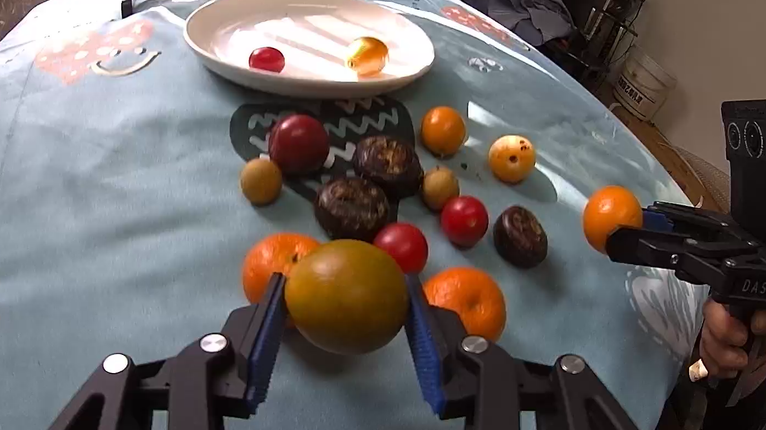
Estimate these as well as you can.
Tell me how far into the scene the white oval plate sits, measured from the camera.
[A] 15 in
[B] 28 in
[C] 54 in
[A] 15 in
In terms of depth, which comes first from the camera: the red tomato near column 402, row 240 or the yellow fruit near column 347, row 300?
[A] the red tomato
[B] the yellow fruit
[B] the yellow fruit
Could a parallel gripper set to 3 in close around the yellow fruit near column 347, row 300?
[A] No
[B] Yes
[B] Yes
